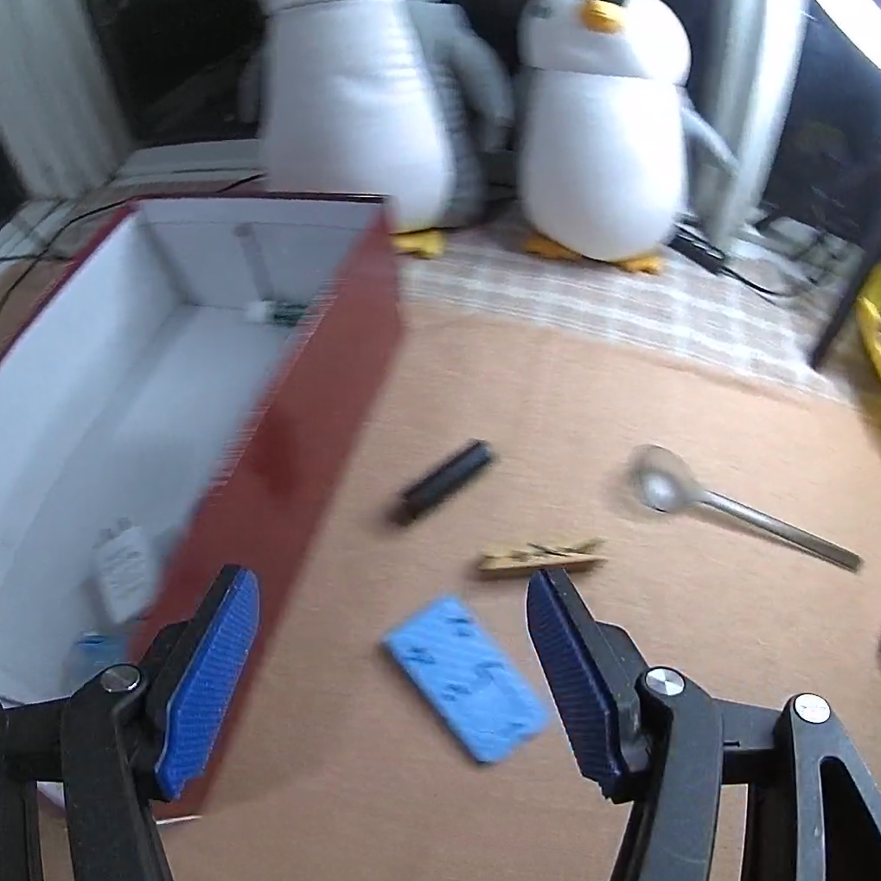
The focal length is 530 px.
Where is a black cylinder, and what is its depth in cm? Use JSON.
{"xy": [443, 481], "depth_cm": 27.0}
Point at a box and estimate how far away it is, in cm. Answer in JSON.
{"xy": [301, 431], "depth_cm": 22.8}
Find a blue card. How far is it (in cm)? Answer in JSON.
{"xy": [465, 686], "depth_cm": 21.9}
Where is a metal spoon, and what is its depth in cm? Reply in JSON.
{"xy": [724, 511], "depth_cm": 25.1}
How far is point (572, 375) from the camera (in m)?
0.317
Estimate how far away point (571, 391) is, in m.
0.310
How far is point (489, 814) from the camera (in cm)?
18.9
